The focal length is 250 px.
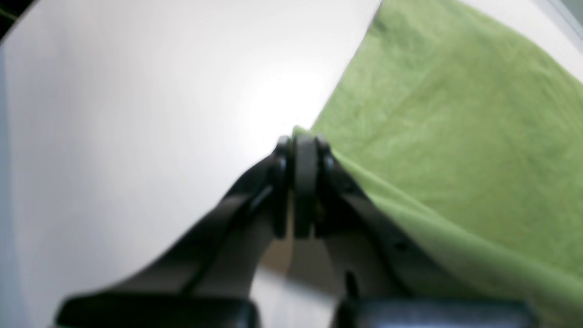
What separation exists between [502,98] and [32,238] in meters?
0.431

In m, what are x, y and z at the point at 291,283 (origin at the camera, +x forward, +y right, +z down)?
(0.175, -0.003, 0.082)

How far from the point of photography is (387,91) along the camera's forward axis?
237 mm

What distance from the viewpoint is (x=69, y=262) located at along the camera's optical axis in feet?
0.487

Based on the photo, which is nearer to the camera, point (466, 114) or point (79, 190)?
point (79, 190)

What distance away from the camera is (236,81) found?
8.12 inches

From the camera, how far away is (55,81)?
0.565 ft

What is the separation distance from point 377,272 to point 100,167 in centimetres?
18.6

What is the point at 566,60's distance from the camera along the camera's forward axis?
0.338 metres

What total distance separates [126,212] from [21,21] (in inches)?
6.49

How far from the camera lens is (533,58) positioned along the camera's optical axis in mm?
304

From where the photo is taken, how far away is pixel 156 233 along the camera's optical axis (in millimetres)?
163

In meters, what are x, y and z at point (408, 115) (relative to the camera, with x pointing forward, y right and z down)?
(0.236, 0.107, -0.048)

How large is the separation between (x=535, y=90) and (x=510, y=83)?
3.8cm

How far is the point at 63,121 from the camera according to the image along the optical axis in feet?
0.548

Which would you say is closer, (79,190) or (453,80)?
(79,190)

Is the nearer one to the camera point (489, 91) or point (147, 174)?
point (147, 174)

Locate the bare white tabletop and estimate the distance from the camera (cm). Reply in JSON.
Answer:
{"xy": [137, 114], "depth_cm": 18.0}
